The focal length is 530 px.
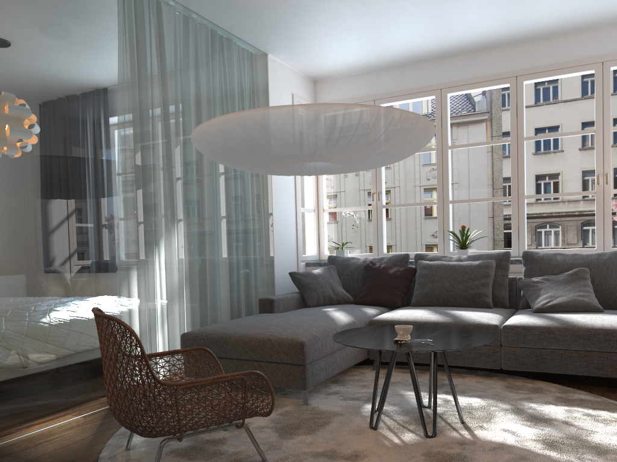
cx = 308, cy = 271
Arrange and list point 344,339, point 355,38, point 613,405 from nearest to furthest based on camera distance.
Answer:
point 344,339 < point 613,405 < point 355,38

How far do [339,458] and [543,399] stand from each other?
1.50 metres

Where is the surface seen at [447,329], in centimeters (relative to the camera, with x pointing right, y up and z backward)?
(78, -33, -299)

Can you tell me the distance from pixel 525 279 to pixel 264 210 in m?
2.32

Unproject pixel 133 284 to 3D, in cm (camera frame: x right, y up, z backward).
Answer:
(-115, -9, -351)

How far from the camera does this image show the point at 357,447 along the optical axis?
2.49 metres

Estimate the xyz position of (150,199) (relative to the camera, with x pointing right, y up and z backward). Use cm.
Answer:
(-108, 49, -365)

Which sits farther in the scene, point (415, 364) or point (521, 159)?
point (521, 159)

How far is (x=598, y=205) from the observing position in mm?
4611

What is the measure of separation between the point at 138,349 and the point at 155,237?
30.2 inches

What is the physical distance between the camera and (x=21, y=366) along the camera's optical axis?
2.82m

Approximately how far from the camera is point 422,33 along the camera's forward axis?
15.1ft

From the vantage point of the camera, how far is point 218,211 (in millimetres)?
4314

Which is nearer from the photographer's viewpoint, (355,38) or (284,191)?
(355,38)

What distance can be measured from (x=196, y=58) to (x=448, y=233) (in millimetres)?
2802

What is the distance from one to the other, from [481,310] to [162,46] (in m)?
3.04

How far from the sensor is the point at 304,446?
8.29ft

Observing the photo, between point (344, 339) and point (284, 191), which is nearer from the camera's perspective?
point (344, 339)

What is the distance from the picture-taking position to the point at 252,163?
3112mm

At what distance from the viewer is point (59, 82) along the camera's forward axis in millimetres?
3030

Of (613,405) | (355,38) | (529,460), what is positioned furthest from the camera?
(355,38)

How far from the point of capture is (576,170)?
5311cm

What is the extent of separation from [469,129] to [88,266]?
6032cm
